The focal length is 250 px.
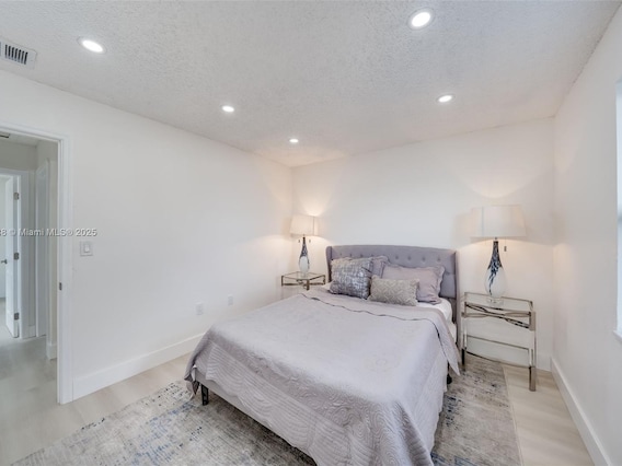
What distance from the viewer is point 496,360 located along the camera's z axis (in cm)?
251

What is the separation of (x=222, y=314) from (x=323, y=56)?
2932 mm

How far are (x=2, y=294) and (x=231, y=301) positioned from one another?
5330mm

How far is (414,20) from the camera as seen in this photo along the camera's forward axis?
4.37 ft

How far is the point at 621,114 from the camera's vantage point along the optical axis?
1331 millimetres

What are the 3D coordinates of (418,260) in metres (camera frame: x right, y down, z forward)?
(1.26, 0.33, 3.01)

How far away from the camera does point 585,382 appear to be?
66.6 inches

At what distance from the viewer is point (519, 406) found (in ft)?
6.40

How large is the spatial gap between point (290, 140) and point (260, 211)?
3.74 ft

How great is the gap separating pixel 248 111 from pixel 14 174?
3010 millimetres

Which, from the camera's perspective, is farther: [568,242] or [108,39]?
[568,242]

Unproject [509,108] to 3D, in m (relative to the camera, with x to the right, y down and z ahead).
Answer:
(1.76, -1.11, 2.29)

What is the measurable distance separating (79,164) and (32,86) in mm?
584

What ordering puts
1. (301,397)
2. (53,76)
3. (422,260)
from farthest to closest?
1. (422,260)
2. (53,76)
3. (301,397)

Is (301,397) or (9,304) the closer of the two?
(301,397)

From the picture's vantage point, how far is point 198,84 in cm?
191

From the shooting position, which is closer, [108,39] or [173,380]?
[108,39]

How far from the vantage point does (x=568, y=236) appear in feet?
6.63

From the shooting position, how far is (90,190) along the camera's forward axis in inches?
83.3

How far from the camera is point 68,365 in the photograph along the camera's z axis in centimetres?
198

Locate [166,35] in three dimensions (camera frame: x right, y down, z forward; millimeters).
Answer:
(-824, -1127, 1432)

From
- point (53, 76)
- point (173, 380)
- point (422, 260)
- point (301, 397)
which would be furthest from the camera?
point (422, 260)

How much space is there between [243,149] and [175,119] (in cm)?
99
